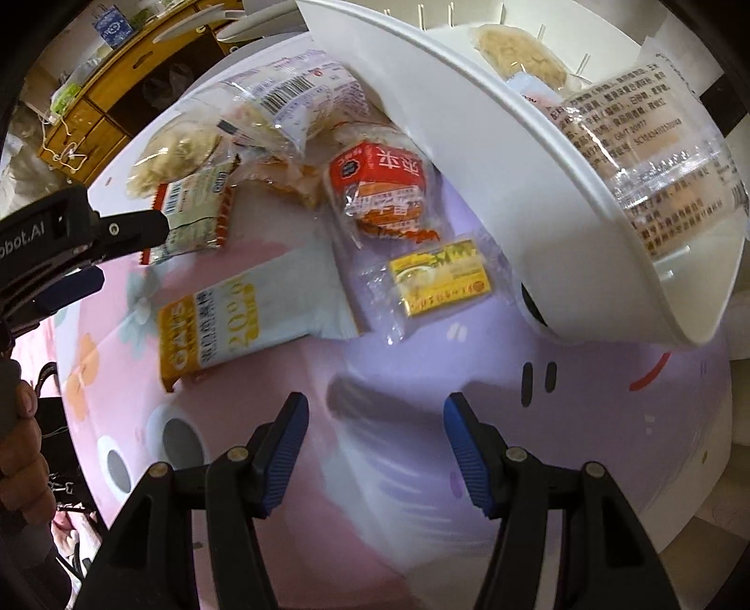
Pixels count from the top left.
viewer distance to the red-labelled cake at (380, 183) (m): 0.12
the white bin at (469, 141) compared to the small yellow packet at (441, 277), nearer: white bin
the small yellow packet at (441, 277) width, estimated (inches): 1
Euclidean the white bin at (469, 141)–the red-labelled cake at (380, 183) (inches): 2
